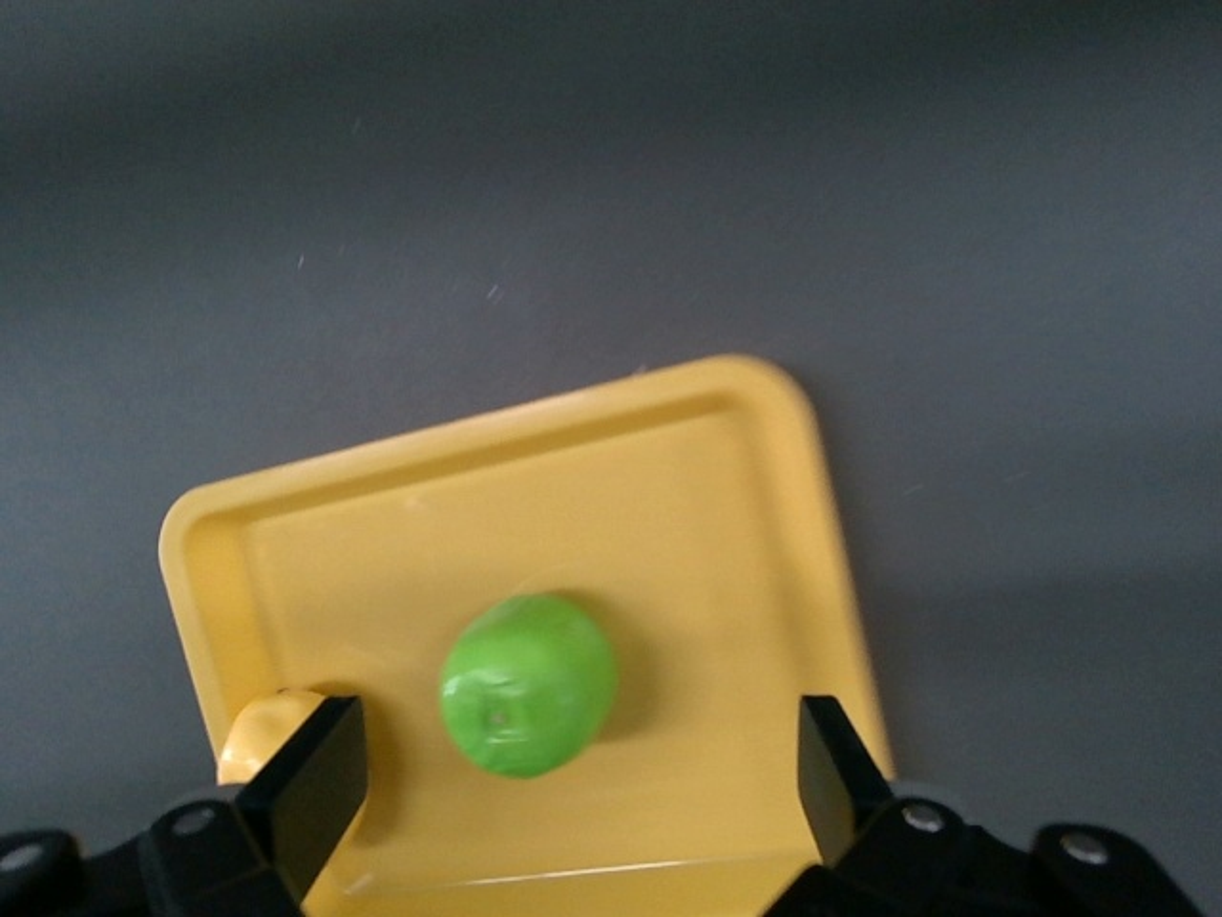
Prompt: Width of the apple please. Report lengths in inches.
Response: approx. 3.1in

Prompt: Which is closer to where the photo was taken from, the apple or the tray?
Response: the apple

